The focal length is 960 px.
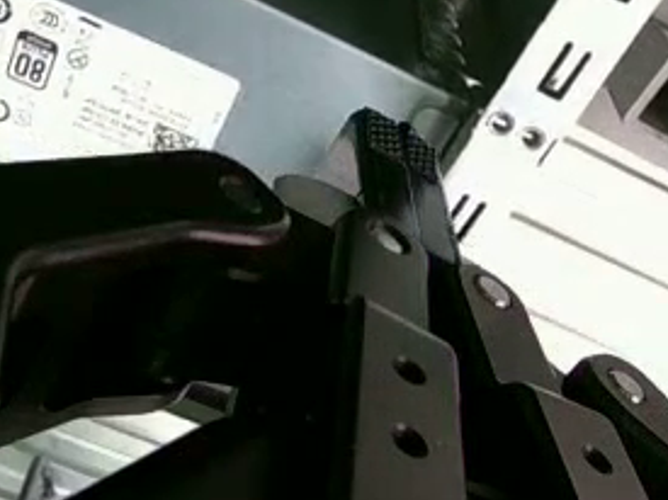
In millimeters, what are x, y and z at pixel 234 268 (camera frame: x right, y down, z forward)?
(-11, 2, 109)

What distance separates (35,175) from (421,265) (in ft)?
0.165

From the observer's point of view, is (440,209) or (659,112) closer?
(440,209)

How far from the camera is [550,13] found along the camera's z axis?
0.177 metres

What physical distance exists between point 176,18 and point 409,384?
127 mm

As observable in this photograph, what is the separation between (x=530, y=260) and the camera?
417 mm

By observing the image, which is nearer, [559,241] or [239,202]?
[239,202]

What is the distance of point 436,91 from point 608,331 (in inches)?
10.46

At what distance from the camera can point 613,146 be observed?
38.5 centimetres

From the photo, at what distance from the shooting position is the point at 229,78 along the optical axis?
0.203 meters

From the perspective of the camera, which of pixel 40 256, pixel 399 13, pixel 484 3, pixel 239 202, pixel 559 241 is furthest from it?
pixel 559 241

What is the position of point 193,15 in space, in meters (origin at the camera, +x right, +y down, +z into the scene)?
(-0.029, -0.048, 0.196)

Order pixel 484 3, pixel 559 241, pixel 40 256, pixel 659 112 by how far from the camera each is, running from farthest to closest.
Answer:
pixel 559 241, pixel 659 112, pixel 484 3, pixel 40 256

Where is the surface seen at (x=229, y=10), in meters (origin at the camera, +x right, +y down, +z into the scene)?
(-0.021, -0.049, 0.195)

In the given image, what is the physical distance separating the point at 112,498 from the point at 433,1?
0.649ft

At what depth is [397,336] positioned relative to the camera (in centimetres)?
9.9

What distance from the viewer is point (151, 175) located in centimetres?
10.9

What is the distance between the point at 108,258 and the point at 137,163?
0.018 m

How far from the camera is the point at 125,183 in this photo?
0.346ft

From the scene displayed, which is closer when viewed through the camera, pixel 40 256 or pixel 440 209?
pixel 40 256

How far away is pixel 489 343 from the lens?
11.5 cm

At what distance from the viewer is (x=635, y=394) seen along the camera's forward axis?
4.76 inches
